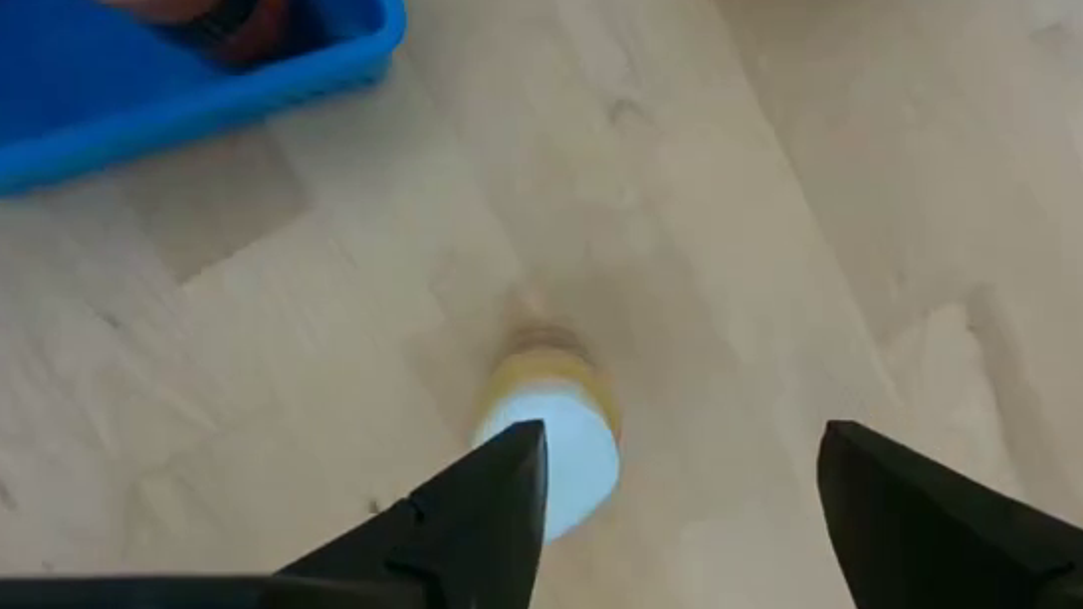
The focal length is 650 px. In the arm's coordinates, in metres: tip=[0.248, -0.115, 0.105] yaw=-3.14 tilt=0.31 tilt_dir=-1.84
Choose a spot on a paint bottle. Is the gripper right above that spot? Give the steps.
Paint bottle: pixel (546, 387)
Spot straight below the gripper: (622, 370)
Gap right in the picture ≈ -0.023 m
Gap up in the picture ≈ 0.006 m (measured in the arm's xy plane; from this camera angle, the point appears below the landing spot)
Picture right, in the arm's axes = (cos(yaw), sin(yaw)) = (cos(-3.14), sin(-3.14)) = (-1.000, -0.002)
Picture up, in the arm's axes = (-sin(yaw), cos(yaw)) = (0.002, -1.000)
Move = gap right × picture right + gap up × picture up = -0.023 × (-1.000, -0.002) + 0.006 × (0.002, -1.000) = (0.023, -0.006) m
Target = tip + move = (0.248, -0.115) + (0.023, -0.006) = (0.271, -0.121) m
Length of the move = √(0.023² + (-0.006)²) = 0.024 m
Lined up (within 0.02 m)? 0.024 ≥ 0.02, so no
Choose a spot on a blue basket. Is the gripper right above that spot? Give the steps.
Blue basket: pixel (100, 94)
Spot straight below the gripper: (622, 370)
Gap right in the picture ≈ -0.155 m
Gap up in the picture ≈ 0.082 m
Picture right, in the arm's axes = (cos(yaw), sin(yaw)) = (cos(-3.14), sin(-3.14)) = (-1.000, -0.002)
Picture up, in the arm's axes = (-sin(yaw), cos(yaw)) = (0.002, -1.000)
Move = gap right × picture right + gap up × picture up = -0.155 × (-1.000, -0.002) + 0.082 × (0.002, -1.000) = (0.155, -0.082) m
Target = tip + move = (0.248, -0.115) + (0.155, -0.082) = (0.403, -0.197) m
Length of the move = √(0.155² + (-0.082)²) = 0.175 m
Lined up (within 0.02 m)? 0.175 ≥ 0.02, so no
